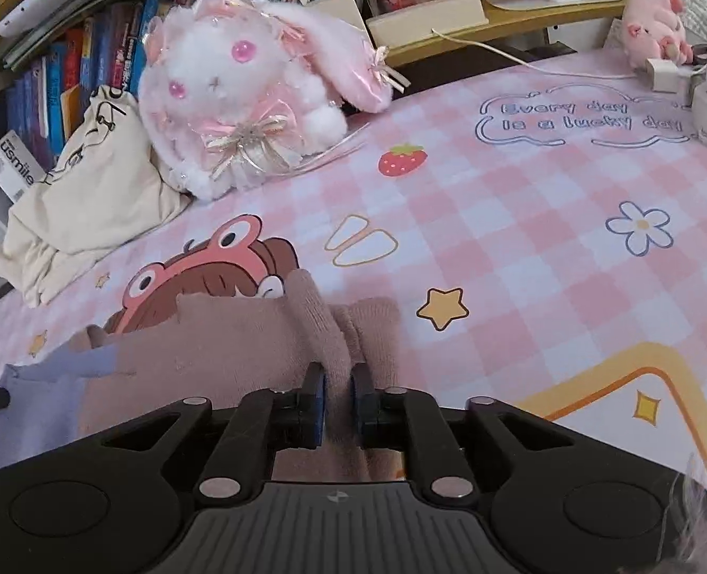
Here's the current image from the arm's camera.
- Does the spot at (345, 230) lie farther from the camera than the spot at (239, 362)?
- yes
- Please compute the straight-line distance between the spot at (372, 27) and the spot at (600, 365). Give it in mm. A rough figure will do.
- About 355mm apart.
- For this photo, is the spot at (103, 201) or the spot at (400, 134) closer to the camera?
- The spot at (400, 134), it seems.
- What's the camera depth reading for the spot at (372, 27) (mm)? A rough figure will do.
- 332mm, roughly.
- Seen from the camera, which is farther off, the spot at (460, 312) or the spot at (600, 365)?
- The spot at (460, 312), I'd say.
